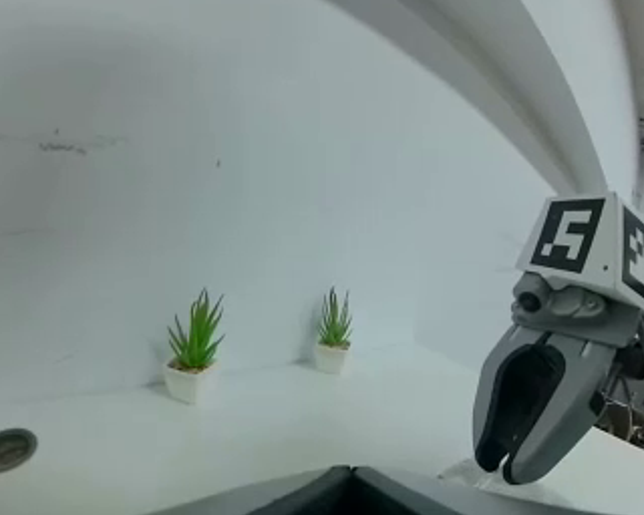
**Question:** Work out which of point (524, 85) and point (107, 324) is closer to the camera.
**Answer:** Point (107, 324)

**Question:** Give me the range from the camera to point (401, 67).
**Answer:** ~523 mm

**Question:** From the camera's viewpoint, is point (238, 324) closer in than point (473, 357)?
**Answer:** Yes

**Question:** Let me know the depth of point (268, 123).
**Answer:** ~408 mm

